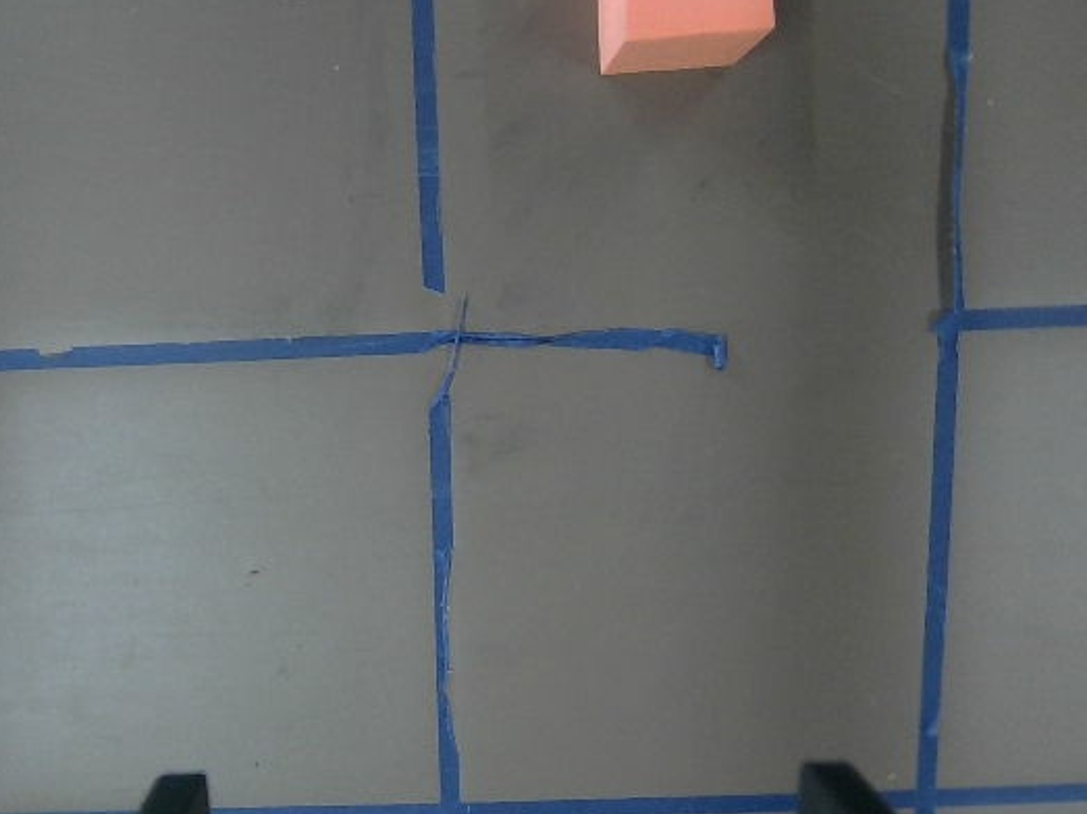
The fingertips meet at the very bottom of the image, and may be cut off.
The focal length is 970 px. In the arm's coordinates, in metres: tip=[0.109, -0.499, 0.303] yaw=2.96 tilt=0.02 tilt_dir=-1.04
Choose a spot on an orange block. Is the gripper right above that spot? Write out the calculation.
Orange block: pixel (682, 5)
Spot straight below the gripper: (465, 507)
Offset right in the image ≈ 0.086 m
Offset up in the image ≈ 0.205 m
Image right, in the arm's axes = (cos(yaw), sin(yaw)) = (cos(2.96), sin(2.96)) = (-0.984, 0.181)
Image up, in the arm's axes = (-sin(yaw), cos(yaw)) = (-0.181, -0.984)
Move = offset right · image right + offset up · image up = 0.086 · (-0.984, 0.181) + 0.205 · (-0.181, -0.984) = (-0.122, -0.186) m
Goal = tip + move = (0.109, -0.499) + (-0.122, -0.186) = (-0.013, -0.685) m
Distance to move = √((-0.122)² + (-0.186)²) = 0.222 m
Lined up (within 0.02 m)? 0.222 ≥ 0.02, so no
